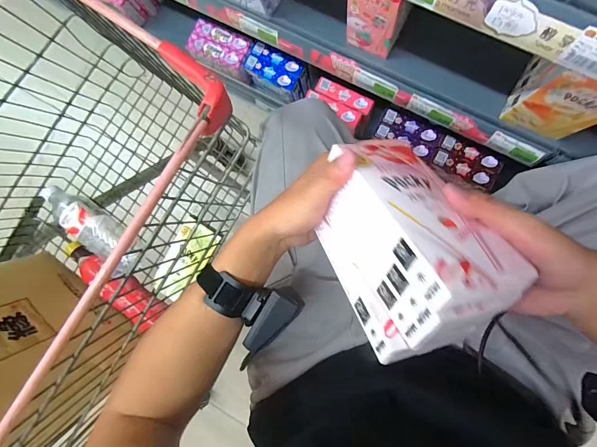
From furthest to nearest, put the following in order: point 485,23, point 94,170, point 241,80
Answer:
point 241,80, point 94,170, point 485,23

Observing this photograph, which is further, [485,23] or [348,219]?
[485,23]

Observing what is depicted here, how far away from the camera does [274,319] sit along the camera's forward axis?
0.320 meters

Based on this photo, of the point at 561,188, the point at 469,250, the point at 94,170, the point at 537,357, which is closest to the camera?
the point at 469,250

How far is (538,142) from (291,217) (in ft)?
1.442

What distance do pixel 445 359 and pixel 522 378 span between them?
8.7cm

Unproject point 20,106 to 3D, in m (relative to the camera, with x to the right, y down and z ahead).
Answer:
(-0.424, -0.178, 0.508)

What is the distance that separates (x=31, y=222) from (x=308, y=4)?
667 millimetres

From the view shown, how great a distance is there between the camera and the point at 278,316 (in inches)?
12.53

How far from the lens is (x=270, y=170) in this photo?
0.459 m

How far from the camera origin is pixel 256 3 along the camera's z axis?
52.1 centimetres

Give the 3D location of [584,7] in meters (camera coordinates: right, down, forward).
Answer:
(0.241, -0.182, 0.280)

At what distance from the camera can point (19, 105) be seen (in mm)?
505

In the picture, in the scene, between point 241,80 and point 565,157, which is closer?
point 565,157

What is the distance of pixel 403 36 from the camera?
56.2cm

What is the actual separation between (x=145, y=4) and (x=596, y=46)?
990 millimetres

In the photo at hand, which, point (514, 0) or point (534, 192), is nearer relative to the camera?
point (514, 0)

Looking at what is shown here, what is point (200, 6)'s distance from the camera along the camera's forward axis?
60.8 centimetres

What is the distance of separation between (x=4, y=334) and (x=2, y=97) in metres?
0.341

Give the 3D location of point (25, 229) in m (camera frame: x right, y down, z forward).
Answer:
(-0.545, 0.013, 0.665)

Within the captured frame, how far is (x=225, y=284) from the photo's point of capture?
31.0cm

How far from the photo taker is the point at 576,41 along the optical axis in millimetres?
294

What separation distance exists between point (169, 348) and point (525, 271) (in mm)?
299
